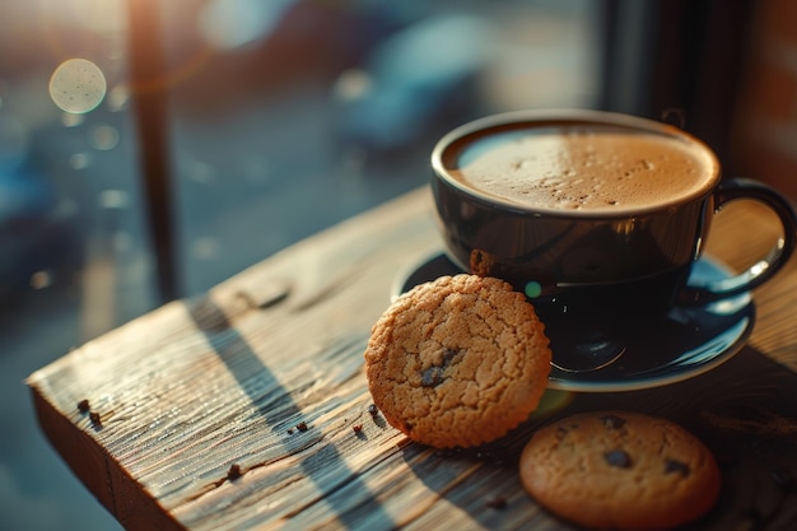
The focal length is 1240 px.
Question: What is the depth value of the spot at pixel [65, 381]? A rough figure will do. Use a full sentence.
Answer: The range from the camera to the spot at pixel [65, 381] is 44 centimetres.

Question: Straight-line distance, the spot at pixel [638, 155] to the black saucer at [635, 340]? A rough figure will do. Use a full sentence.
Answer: The actual distance between the spot at pixel [638, 155] and the black saucer at [635, 340] is close to 7 centimetres.

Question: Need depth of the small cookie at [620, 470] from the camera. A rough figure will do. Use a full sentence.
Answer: Seen from the camera, the small cookie at [620, 470] lies at a depth of 37 centimetres.

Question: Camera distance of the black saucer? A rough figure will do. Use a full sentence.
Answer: The distance from the camera to the black saucer comes out to 43 centimetres.

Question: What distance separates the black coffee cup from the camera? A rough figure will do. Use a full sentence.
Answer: The camera is separated from the black coffee cup by 40 centimetres.

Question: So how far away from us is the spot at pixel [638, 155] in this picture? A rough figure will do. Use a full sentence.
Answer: As far as I can tell, the spot at pixel [638, 155] is 45 centimetres from the camera.

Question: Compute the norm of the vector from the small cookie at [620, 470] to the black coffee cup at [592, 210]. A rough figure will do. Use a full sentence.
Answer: The estimated distance from the black coffee cup at [592, 210] to the small cookie at [620, 470] is 8 centimetres.

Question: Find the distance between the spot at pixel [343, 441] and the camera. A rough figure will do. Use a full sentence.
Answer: Seen from the camera, the spot at pixel [343, 441] lies at a depth of 41 centimetres.

